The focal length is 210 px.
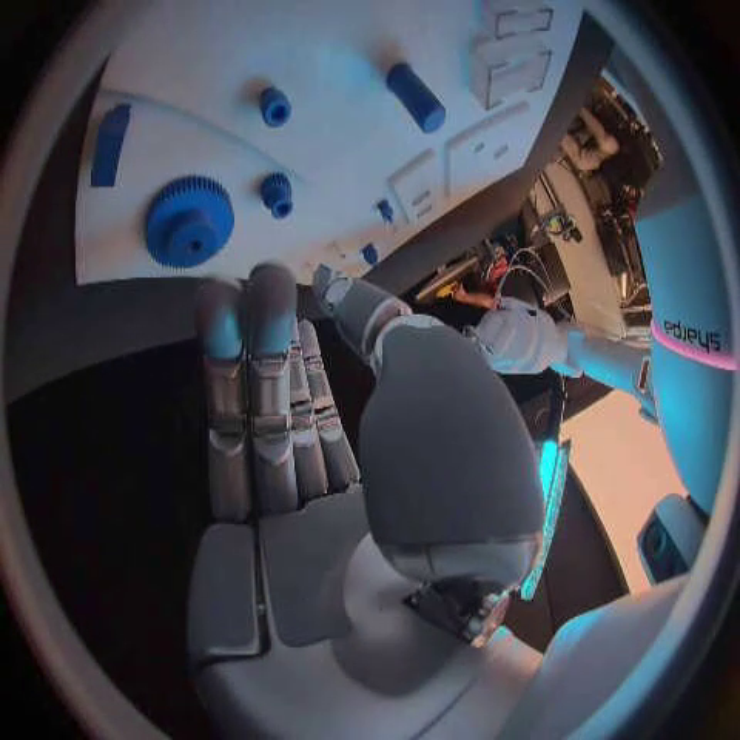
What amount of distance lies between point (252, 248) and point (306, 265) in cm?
8.8

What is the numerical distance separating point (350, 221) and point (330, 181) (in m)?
0.071

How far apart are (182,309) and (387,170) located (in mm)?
247

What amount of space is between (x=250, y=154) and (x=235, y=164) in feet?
0.035

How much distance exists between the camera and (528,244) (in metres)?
0.500

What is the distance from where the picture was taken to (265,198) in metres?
0.117

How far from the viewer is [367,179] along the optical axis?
16.3 cm

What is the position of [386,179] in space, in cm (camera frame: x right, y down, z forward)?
(2.2, -15.2, 17.4)

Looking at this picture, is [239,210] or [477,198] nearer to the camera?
[239,210]

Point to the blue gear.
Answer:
(188,221)

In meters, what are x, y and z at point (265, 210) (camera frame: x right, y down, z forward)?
(-0.079, -0.103, 0.138)

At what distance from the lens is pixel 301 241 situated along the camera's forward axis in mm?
200

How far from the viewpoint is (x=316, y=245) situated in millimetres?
223

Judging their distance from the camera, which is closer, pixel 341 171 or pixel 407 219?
pixel 341 171

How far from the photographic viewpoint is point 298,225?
0.577ft

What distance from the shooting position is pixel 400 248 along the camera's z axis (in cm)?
35.6

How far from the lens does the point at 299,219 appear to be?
17.0 centimetres

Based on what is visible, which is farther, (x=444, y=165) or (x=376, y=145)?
(x=444, y=165)
